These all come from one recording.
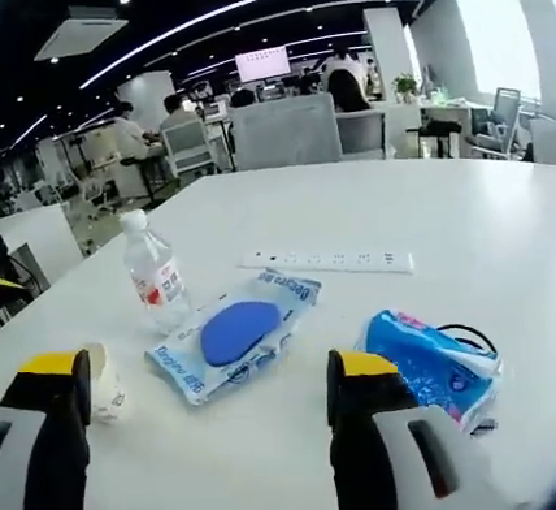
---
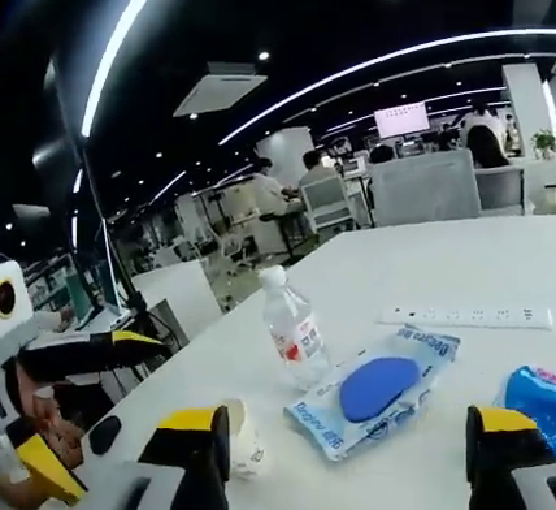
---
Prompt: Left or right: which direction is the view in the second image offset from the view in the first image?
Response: Left.

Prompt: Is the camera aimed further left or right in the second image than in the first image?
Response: Left.

